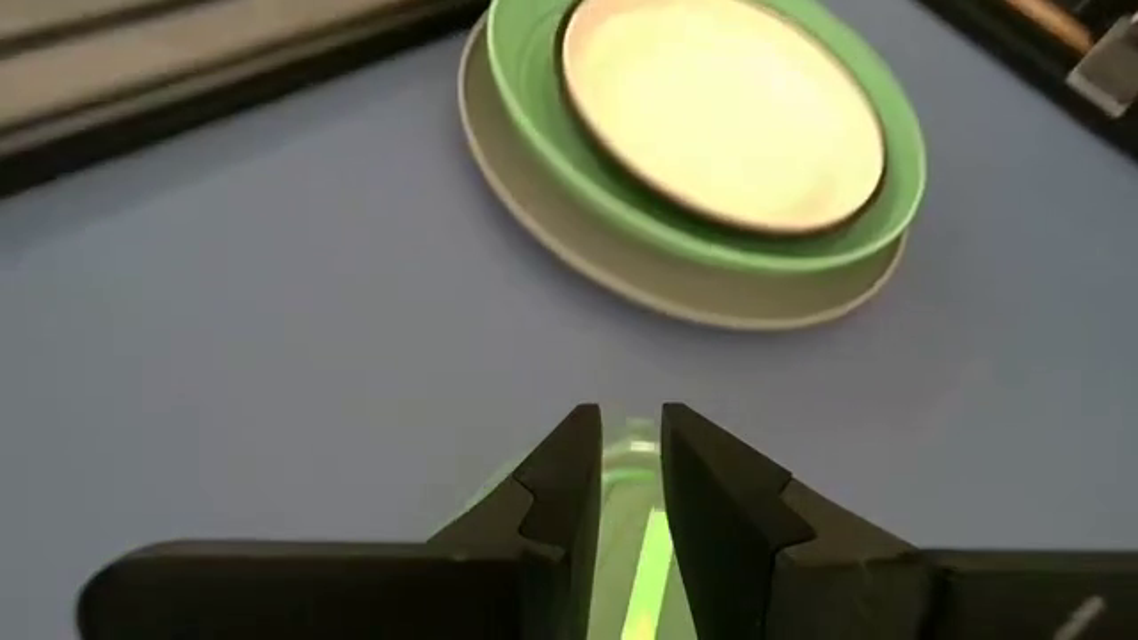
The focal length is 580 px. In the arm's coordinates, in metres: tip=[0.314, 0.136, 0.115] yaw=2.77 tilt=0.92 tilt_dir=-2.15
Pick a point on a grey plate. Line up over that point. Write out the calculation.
Grey plate: pixel (713, 297)
Where the gripper would land: (517, 544)
Error right in the image ≈ 0.082 m
Error up in the image ≈ 0.107 m
Image right, in the arm's axes = (cos(yaw), sin(yaw)) = (cos(2.77), sin(2.77)) = (-0.932, 0.363)
Image up, in the arm's axes = (-sin(yaw), cos(yaw)) = (-0.363, -0.932)
Move = error right * image right + error up * image up = 0.082 * (-0.932, 0.363) + 0.107 * (-0.363, -0.932) = (-0.115, -0.070) m
New position = tip + move = (0.314, 0.136) + (-0.115, -0.070) = (0.199, 0.066) m
Length of the move = sqrt((-0.115)^2 + (-0.070)^2) = 0.135 m
Lined up to begin with (within 0.02 m)? 0.135 >= 0.02, so no
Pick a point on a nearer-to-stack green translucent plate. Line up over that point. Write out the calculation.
Nearer-to-stack green translucent plate: pixel (630, 532)
Where the gripper would land: (517, 544)
Error right in the image ≈ 0.042 m
Error up in the image ≈ 0.006 m
Image right, in the arm's axes = (cos(yaw), sin(yaw)) = (cos(2.77), sin(2.77)) = (-0.932, 0.363)
Image up, in the arm's axes = (-sin(yaw), cos(yaw)) = (-0.363, -0.932)
Move = error right * image right + error up * image up = 0.042 * (-0.932, 0.363) + 0.006 * (-0.363, -0.932) = (-0.041, 0.010) m
New position = tip + move = (0.314, 0.136) + (-0.041, 0.010) = (0.273, 0.146) m
Length of the move = sqrt((-0.041)^2 + 0.010^2) = 0.042 m
Lined up to begin with (within 0.02 m)? 0.042 >= 0.02, so no
